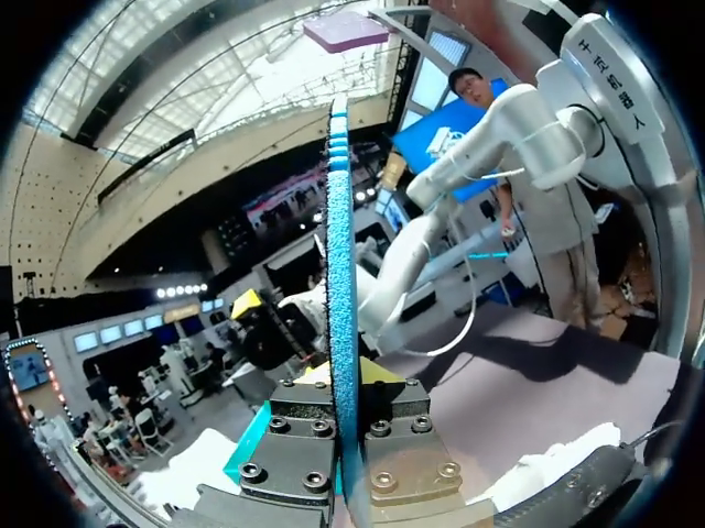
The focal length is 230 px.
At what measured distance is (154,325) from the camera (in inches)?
179.98

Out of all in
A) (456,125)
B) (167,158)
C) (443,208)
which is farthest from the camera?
(167,158)

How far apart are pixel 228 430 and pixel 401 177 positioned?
6.47 meters

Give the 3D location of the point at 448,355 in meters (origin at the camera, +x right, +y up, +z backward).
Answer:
(0.331, -0.291, -0.695)

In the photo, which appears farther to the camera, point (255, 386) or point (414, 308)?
point (414, 308)

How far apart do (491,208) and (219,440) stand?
4352 millimetres

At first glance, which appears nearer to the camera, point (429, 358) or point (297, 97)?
point (429, 358)

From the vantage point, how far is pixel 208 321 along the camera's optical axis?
5.78 m

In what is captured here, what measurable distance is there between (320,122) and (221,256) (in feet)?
14.98

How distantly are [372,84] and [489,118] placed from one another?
568.1 cm

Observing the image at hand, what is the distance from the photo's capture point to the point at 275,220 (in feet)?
20.17

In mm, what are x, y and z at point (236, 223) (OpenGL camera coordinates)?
(-3260, 1299, -6032)

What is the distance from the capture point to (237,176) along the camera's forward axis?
538.8 cm

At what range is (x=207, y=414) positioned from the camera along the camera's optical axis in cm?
309.2

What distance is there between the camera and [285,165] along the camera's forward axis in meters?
5.85

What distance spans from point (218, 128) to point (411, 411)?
6.23 meters

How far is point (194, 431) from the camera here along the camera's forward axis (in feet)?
8.14

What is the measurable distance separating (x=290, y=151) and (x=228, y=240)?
9.975ft

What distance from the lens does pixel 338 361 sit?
6.3cm

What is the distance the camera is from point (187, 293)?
584.5 cm

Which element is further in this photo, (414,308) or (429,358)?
(414,308)

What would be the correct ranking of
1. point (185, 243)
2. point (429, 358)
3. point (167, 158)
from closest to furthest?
point (429, 358) < point (167, 158) < point (185, 243)

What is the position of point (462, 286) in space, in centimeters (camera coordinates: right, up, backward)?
(185.5, -28.8, -355.4)
